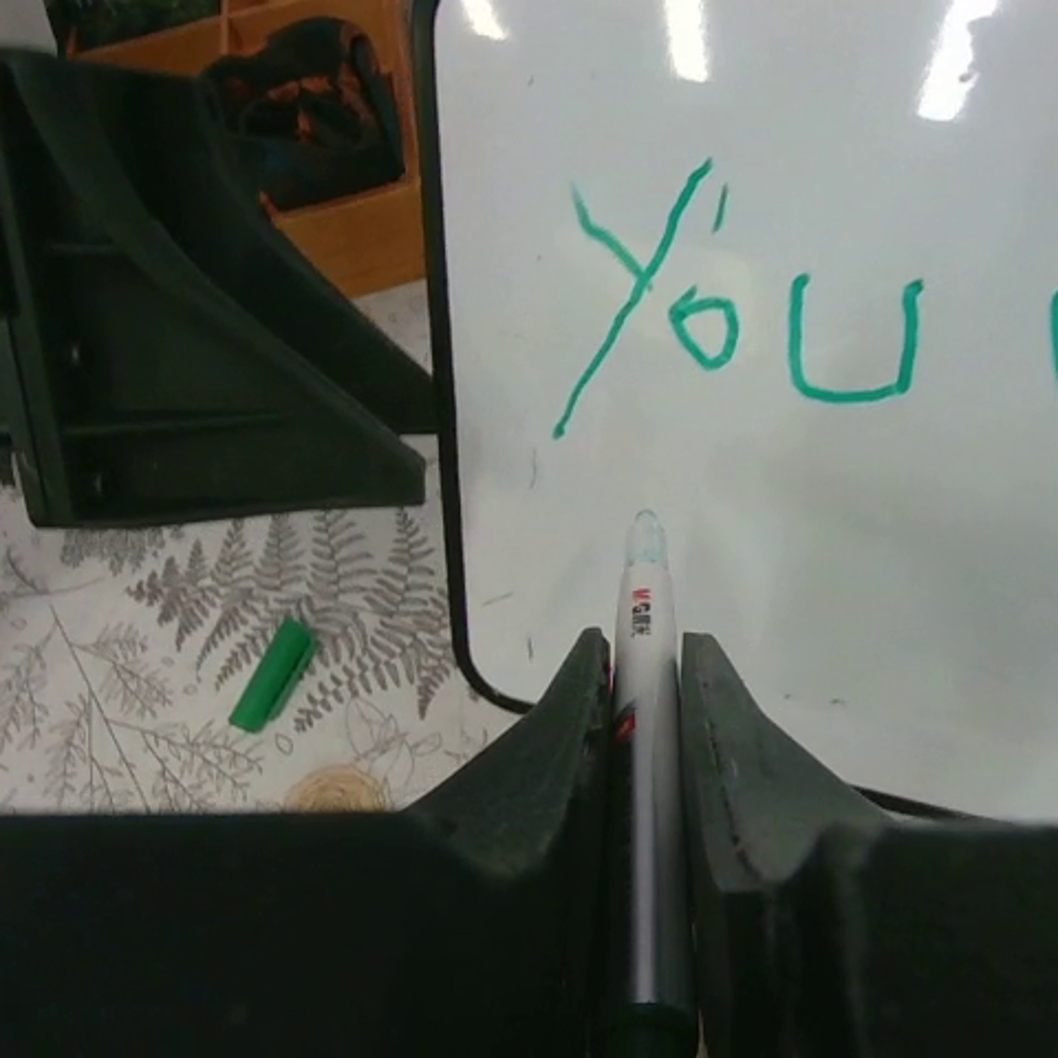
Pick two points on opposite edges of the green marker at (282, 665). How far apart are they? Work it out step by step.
Real size ≈ 4.0 cm
Edge pixels: (246, 730), (304, 626)
Size in pixels = √((304 - 246)² + (730 - 626)²) = 119 px
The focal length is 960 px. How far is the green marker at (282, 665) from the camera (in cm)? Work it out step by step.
Distance = focal length × real size / size in pixels = 960 × 4.0 / 119 = 32.3 cm
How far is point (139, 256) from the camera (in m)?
0.204
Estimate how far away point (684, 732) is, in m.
0.114
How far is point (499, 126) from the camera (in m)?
0.227
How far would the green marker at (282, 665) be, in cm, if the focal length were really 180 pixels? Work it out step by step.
Distance = focal length × real size / size in pixels = 180 × 4.0 / 119 = 6.1 cm
